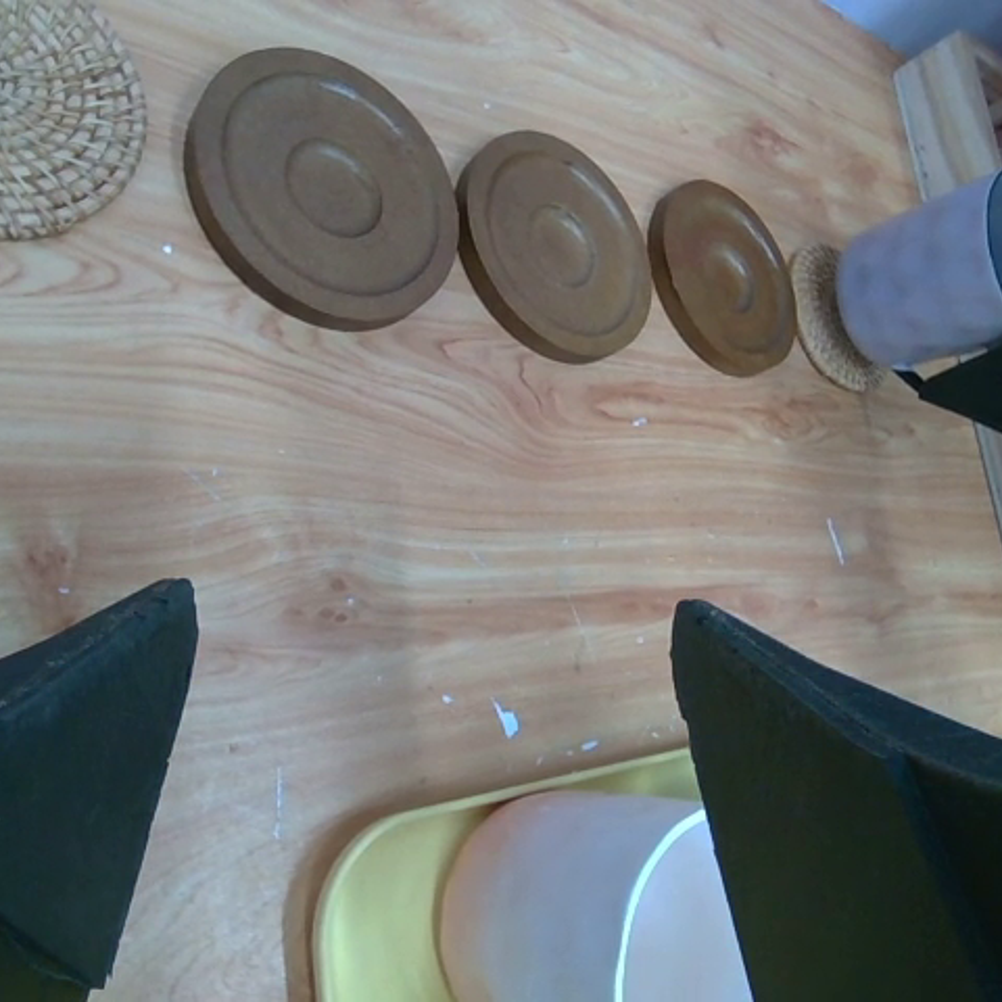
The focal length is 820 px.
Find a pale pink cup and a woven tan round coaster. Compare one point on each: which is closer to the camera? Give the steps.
Pale pink cup: pixel (581, 896), depth ≈ 21.8 cm
Woven tan round coaster: pixel (823, 335), depth ≈ 48.7 cm
Compare the depths: 21.8 < 48.7
Answer: pale pink cup
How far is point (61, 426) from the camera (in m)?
0.243
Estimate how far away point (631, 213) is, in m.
0.401
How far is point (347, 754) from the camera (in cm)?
26.9
